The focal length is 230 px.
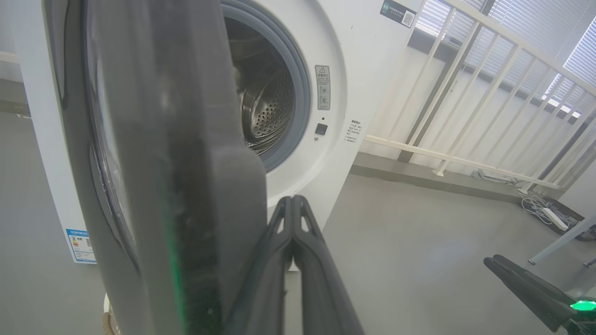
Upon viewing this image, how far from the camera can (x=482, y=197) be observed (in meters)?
1.468
